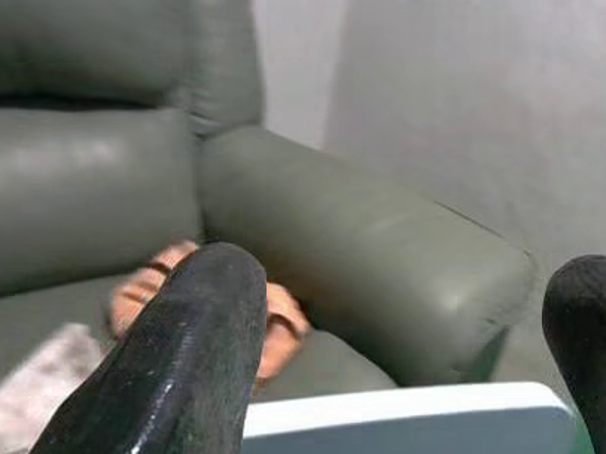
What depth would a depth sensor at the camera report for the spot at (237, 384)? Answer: It's 8.4 cm away.
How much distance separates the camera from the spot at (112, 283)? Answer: 91.1 cm or so.
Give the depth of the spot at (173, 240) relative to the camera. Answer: It's about 96.5 cm away.
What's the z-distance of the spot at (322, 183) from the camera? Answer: The depth is 91.7 cm.
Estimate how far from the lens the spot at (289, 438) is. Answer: The depth is 38.0 cm.
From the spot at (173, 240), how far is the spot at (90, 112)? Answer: Around 22.5 cm, point to point.
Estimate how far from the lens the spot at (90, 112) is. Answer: Approximately 93.0 cm.
